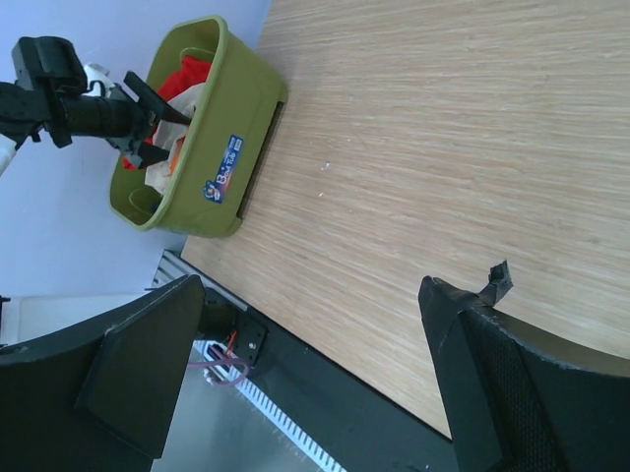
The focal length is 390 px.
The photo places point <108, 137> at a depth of 0.56 meters.
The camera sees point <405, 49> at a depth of 0.57 meters.
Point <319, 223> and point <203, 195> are 0.21 meters apart.
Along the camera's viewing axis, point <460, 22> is 0.52 meters out.
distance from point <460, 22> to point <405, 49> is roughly 0.08 meters
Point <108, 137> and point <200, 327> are 0.32 meters apart.
